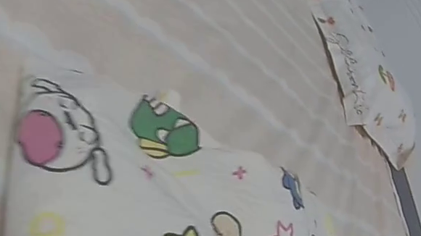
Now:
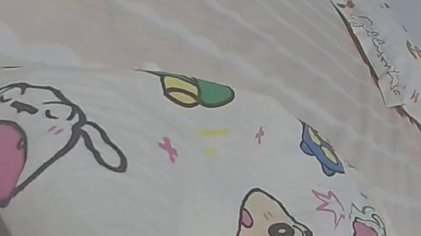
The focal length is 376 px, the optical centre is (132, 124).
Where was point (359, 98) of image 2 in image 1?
[316, 109]
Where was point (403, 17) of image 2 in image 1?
[385, 44]
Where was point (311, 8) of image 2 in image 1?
[287, 17]
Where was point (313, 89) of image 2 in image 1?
[263, 91]
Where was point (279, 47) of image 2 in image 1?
[236, 45]
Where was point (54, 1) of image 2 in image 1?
out of view
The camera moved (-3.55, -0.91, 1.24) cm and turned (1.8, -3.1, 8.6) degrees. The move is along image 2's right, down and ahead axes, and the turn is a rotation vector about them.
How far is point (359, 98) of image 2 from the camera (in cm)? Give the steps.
Same point in image 1: (316, 109)
Lens distortion: too large to triangulate
Depth by eye ≈ 50.7 cm
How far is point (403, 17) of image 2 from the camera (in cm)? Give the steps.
Same point in image 1: (385, 44)
Lens distortion: too large to triangulate
Depth by eye ≈ 98.6 cm
